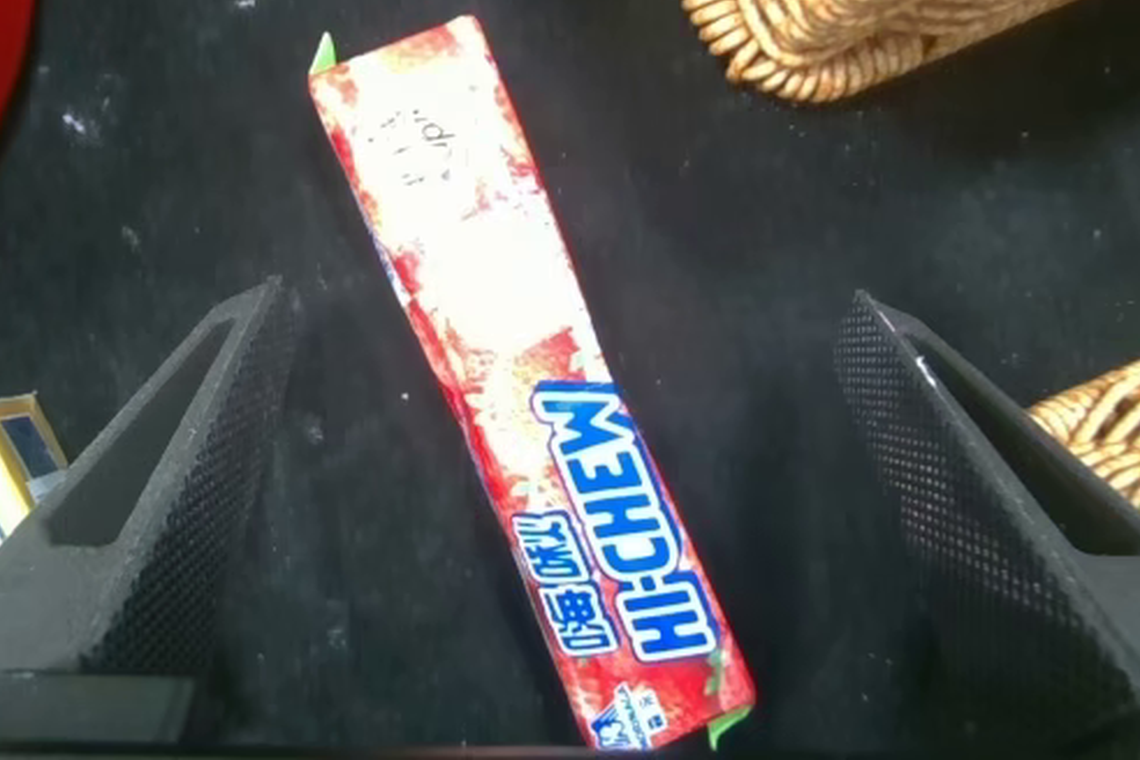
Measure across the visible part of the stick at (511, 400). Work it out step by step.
Real span: about 2.4 cm
Edges: (460, 422), (606, 361)
Span in the image = sqrt((606 - 460)^2 + (422 - 361)^2) = 158 px
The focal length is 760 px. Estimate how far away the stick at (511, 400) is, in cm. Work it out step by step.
Distance from the camera = focal length * real span / span in the image = 760 * 2.4 / 158 = 11.5 cm
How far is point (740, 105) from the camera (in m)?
0.14
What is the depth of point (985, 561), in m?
0.09
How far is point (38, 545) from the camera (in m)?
0.08
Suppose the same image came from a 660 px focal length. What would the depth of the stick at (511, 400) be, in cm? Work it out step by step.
Distance from the camera = focal length * real span / span in the image = 660 * 2.4 / 158 = 10.0 cm
